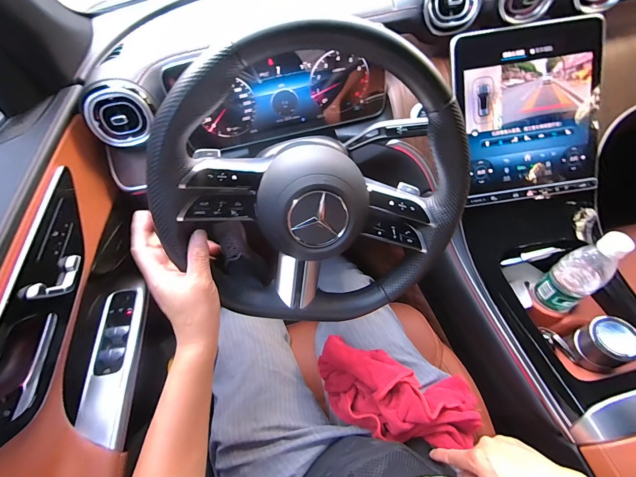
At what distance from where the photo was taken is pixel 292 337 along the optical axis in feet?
2.272

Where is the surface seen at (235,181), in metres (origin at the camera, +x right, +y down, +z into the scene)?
(-0.094, -0.065, 0.359)

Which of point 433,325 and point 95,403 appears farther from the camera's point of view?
point 433,325

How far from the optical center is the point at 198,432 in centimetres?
36.6

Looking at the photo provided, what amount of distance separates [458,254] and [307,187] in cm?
36.9

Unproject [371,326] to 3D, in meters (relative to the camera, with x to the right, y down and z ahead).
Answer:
(0.099, 0.165, 0.585)

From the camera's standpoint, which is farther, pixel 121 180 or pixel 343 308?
pixel 121 180

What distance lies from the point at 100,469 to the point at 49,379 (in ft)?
0.435

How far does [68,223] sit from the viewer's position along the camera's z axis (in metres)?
0.433

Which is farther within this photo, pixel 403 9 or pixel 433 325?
pixel 433 325

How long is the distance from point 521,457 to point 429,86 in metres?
0.466

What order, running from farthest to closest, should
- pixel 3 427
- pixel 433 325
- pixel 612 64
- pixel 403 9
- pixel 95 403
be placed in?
pixel 433 325
pixel 612 64
pixel 403 9
pixel 95 403
pixel 3 427

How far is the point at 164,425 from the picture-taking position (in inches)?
13.67

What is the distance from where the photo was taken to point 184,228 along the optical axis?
35.4cm

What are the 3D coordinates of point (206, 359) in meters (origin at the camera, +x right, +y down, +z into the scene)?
(-0.129, 0.140, 0.363)

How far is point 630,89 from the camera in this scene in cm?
55.6

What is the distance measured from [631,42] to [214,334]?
0.835 m

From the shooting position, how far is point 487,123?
530 mm

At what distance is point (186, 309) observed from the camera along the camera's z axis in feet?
1.144

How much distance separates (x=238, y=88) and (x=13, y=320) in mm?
409

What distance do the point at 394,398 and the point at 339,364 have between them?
0.102 metres

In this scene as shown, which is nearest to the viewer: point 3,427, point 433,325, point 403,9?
point 3,427

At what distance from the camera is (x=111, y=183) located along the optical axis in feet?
1.716
